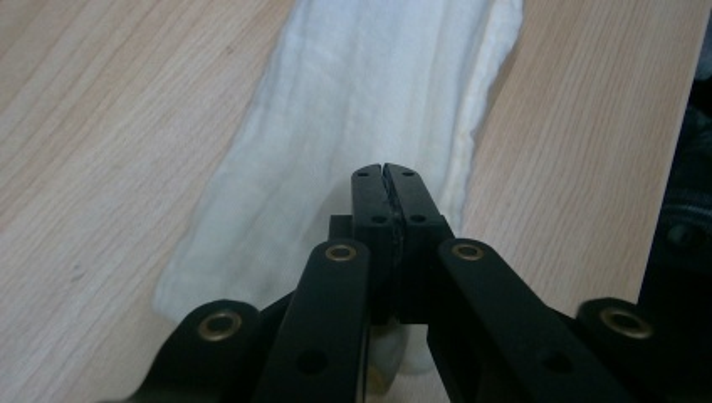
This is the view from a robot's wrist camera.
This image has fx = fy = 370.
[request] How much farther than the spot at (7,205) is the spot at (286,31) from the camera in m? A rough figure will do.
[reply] 0.03 m
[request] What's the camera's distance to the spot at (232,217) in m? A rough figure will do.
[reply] 0.11 m
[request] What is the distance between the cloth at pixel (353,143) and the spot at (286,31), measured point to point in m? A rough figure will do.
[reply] 0.05 m
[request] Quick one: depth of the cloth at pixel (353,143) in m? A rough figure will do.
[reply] 0.12 m
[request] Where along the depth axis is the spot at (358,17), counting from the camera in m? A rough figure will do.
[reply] 0.13 m
